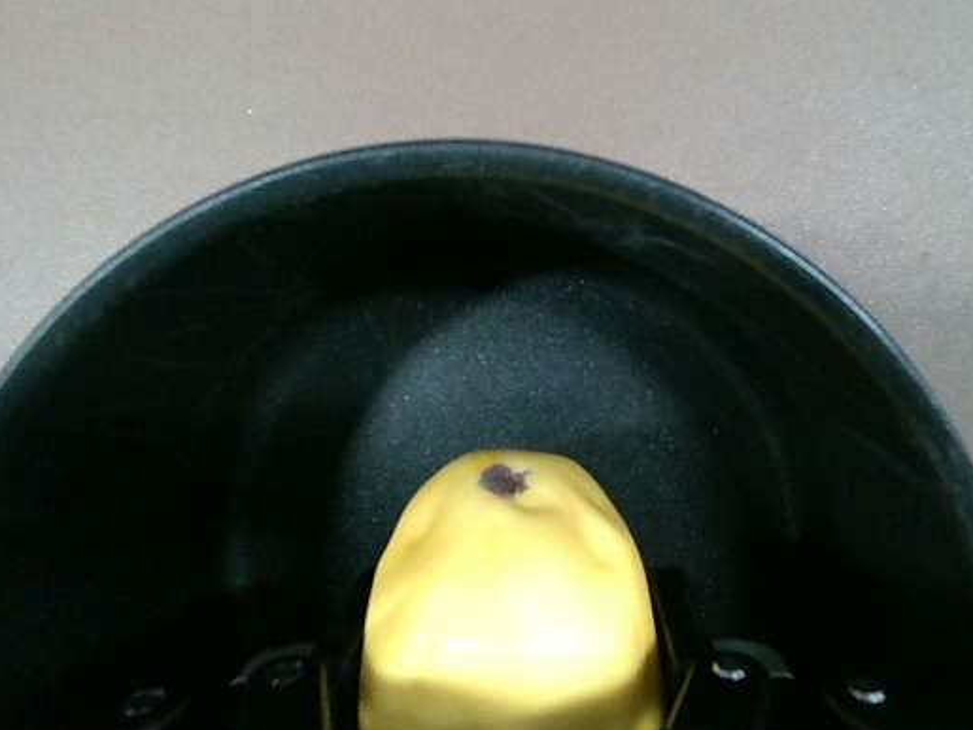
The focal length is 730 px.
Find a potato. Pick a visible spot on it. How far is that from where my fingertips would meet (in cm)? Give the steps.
Where the fingertips would meet: pixel (524, 600), depth ≈ 16.4 cm
Potato: pixel (509, 636), depth ≈ 10.1 cm
Ahead = object depth - fingertip depth = 10.1 - 16.4 = -6.3 cm
Right of the fingertips ≈ 0.2 cm
Down from the fingertips ≈ -1.8 cm
Distance = sqrt(ahead^2 + right^2 + down^2) = sqrt((-6.3)^2 + 0.2^2 + (-1.8)^2) = 6.6 cm
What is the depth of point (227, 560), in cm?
18.9
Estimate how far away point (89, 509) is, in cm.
14.2
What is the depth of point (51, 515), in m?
0.132
